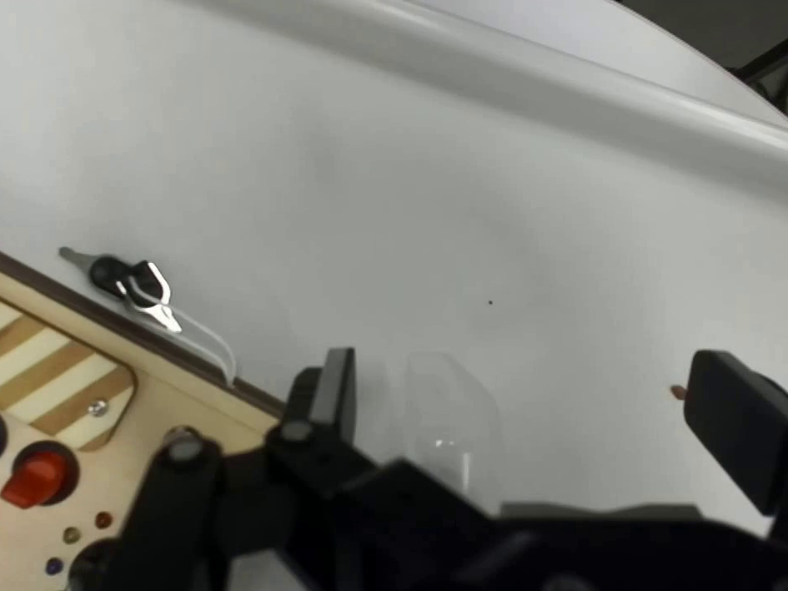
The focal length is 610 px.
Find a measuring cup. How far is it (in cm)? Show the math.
Location: (453, 409)
Edges: (402, 431), (500, 431)
Size in pixels = 500 - 402 = 98 px
Physical size ≈ 4.1 cm
Distance from the camera = focal length · physical size / size in pixels = 610 · 4.1 / 98 = 25.5 cm
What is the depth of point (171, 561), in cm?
8.3
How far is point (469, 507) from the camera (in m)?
0.089
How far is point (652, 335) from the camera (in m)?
0.260
